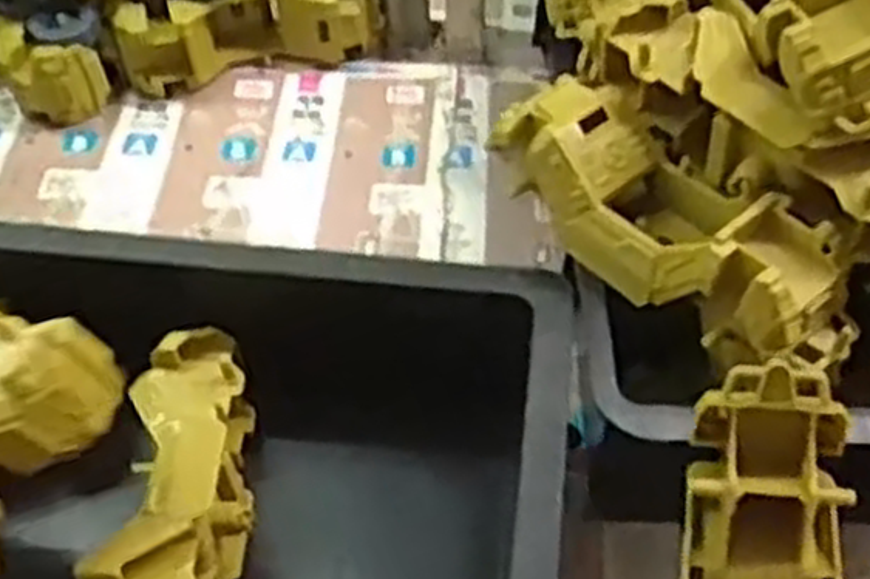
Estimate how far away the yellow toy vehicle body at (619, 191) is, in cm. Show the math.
Opposite edges: (505, 110), (707, 289)
Physical size ≈ 11.5 cm
Apparent size = sqrt((707 - 505)^2 + (289 - 110)^2) = 270 px
Focal length ≈ 1170 px
Distance = focal length * physical size / apparent size = 1170 * 11.5 / 270 = 49.8 cm
